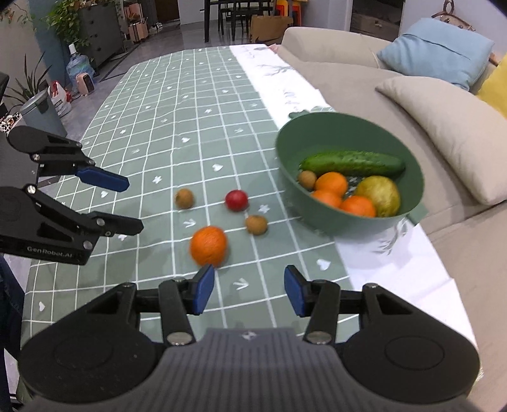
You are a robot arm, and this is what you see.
[request] In terms of width, is the red fruit at pixel (236,200) larger than 5cm?
A. Yes B. No
[reply] B
[request] How far should the cucumber at pixel (352,163) move left/right, up/down and forward/back, in the camera's frame, to reach where the yellow-green fruit at pixel (379,195) is?
A. right: 1.4cm; up: 4.6cm; back: 4.5cm B. right: 1.4cm; down: 4.6cm; back: 4.5cm
[reply] B
[request] To bring the cucumber to the red fruit at pixel (236,200), should the robot move it toward the left or the right side of the image?
A. left B. right
[reply] A
[request] what's the camera-frame offset from the small brown fruit at pixel (306,179) to the red fruit at pixel (236,200) (left/right, up/down, forward/back)?
A. right: 9.4cm; up: 3.0cm; back: 1.4cm B. right: 9.4cm; down: 3.0cm; back: 1.4cm C. left: 9.4cm; down: 3.0cm; back: 1.4cm D. left: 9.4cm; up: 3.0cm; back: 1.4cm
[reply] C
